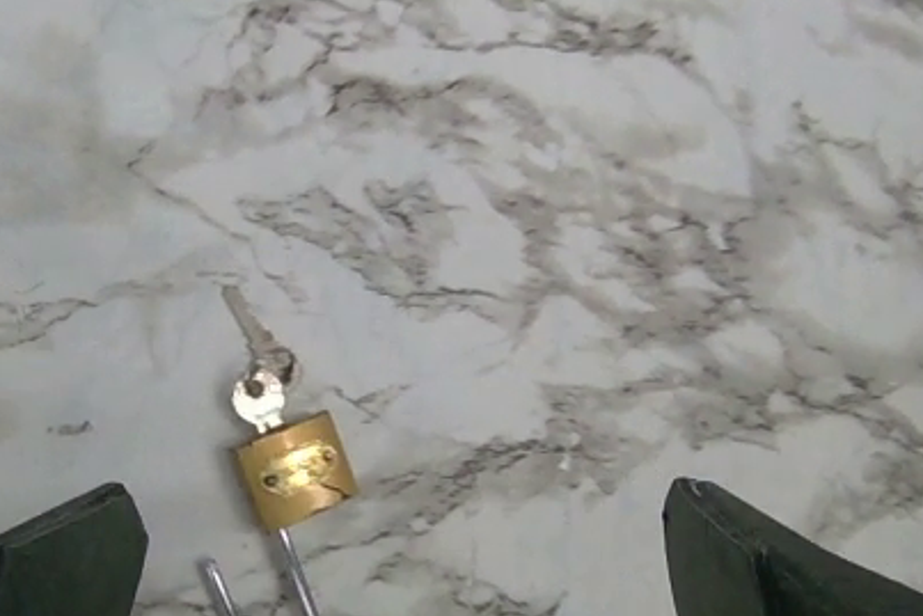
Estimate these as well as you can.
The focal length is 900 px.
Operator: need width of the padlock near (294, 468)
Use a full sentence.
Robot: From the image, the width of the padlock near (294, 468) is estimated at 2.9cm.
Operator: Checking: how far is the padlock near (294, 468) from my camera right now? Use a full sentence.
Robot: The padlock near (294, 468) has a depth from the camera of 24.8cm.
